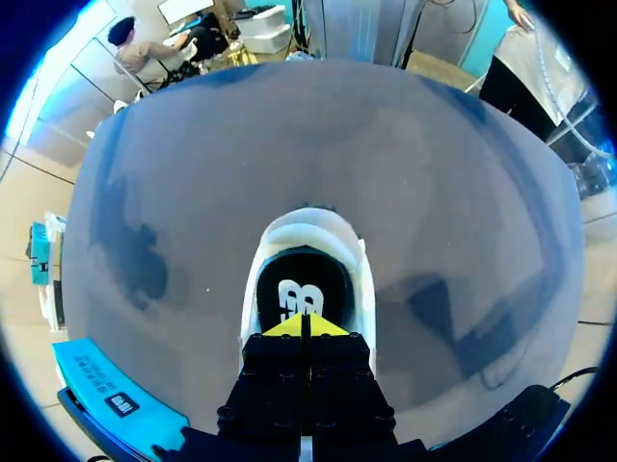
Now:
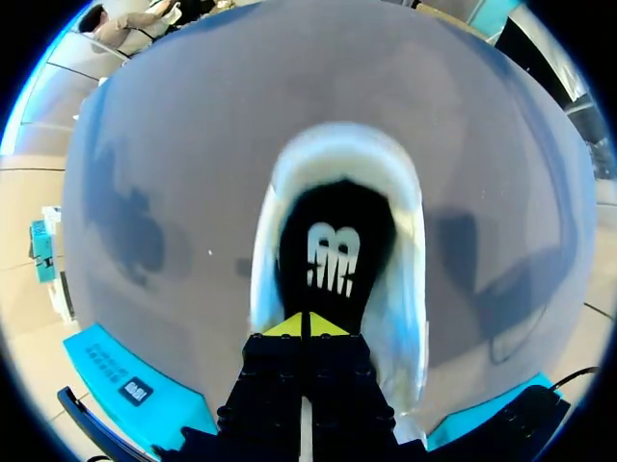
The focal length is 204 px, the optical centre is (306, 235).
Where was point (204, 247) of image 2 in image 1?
[203, 285]
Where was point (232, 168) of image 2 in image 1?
[232, 222]
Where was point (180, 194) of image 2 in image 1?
[186, 237]
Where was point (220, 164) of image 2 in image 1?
[222, 216]
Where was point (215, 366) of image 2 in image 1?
[202, 391]
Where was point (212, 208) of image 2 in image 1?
[213, 254]
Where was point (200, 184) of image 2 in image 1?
[204, 231]
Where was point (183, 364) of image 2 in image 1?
[172, 387]
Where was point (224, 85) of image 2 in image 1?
[230, 143]
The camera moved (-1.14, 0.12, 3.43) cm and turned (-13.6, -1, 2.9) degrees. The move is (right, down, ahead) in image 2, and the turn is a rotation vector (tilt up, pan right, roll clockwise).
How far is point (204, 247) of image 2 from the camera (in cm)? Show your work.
Same point in image 1: (203, 285)
Lens distortion: too large to triangulate
Depth ≈ 18.9 cm
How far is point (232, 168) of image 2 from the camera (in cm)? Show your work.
Same point in image 1: (232, 222)
Lens distortion: too large to triangulate
Depth ≈ 17.8 cm
